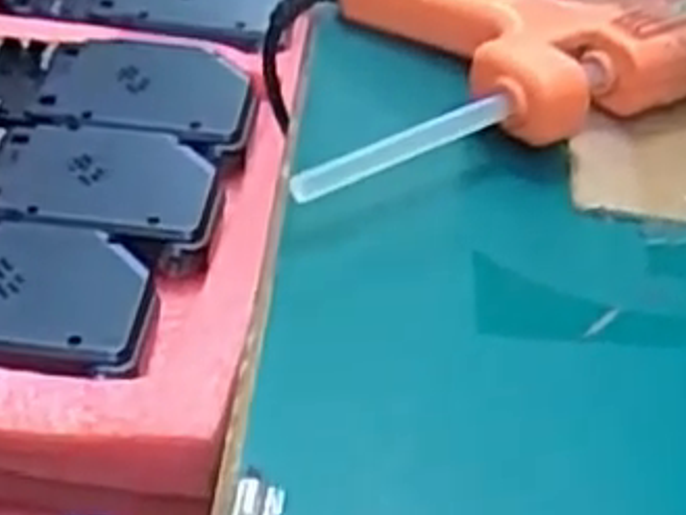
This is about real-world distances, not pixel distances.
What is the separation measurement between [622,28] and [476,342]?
11.9 cm

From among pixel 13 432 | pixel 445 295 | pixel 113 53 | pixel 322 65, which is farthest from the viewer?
pixel 113 53

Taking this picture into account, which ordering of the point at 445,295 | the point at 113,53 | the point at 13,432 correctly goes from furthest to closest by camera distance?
the point at 113,53 > the point at 13,432 > the point at 445,295

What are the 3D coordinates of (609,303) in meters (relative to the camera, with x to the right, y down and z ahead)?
(0.069, 0.012, 0.354)

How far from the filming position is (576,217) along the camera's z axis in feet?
1.257

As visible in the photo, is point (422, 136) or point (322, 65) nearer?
point (422, 136)

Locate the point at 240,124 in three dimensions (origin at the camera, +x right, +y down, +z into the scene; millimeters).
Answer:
(-37, -48, 504)

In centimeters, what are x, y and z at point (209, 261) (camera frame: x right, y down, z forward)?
(-4.3, 0.1, 44.8)

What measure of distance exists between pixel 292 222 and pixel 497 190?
65mm

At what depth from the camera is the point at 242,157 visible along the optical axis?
503mm

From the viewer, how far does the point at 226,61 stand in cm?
53.6

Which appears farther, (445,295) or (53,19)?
(53,19)

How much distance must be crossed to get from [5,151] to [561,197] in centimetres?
20.4

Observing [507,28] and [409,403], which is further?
[507,28]

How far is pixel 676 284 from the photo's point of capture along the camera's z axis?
0.365m

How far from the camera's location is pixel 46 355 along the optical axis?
0.404 metres

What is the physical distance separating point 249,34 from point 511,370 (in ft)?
0.829

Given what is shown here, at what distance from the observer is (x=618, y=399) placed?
1.179 ft

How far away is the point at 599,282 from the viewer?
0.362m

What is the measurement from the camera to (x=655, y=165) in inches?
15.78

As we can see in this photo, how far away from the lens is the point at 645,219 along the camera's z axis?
0.381 meters

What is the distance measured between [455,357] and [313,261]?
4.4 centimetres

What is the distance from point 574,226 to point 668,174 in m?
0.039
